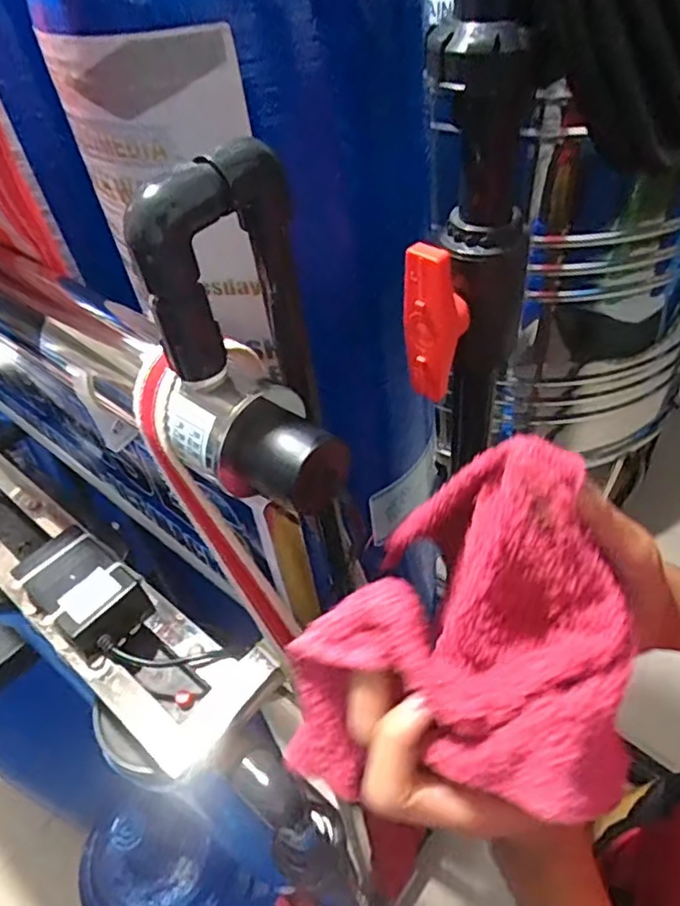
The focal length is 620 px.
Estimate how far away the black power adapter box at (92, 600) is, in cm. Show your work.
Opposite edges: (41, 546), (128, 635)
Actual size ≈ 10.0 cm
Size in the image = √((128 − 41)² + (635 − 546)²) = 124 px
Distance = focal length × actual size ÷ size in the image = 620 × 10.0 ÷ 124 = 50.0 cm
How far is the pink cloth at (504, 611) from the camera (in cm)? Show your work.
Opposite edges: (536, 437), (538, 819)
Actual size ≈ 16.1 cm
Size in the image = √((538 − 536)² + (819 − 437)²) = 382 px
Distance = focal length × actual size ÷ size in the image = 620 × 16.1 ÷ 382 = 26.1 cm
